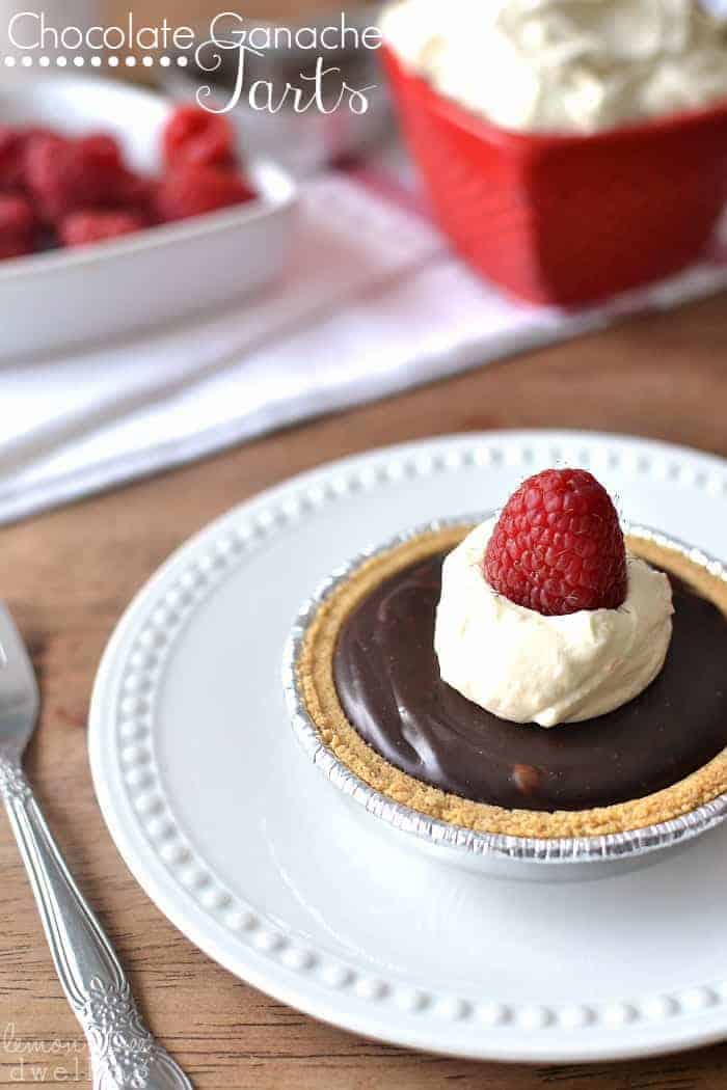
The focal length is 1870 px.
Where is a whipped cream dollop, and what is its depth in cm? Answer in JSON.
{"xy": [547, 647], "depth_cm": 29.4}
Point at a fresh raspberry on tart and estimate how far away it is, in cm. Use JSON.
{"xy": [558, 546], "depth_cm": 29.7}
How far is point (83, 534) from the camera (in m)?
0.39
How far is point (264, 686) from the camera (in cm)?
33.7
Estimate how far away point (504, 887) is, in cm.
29.6
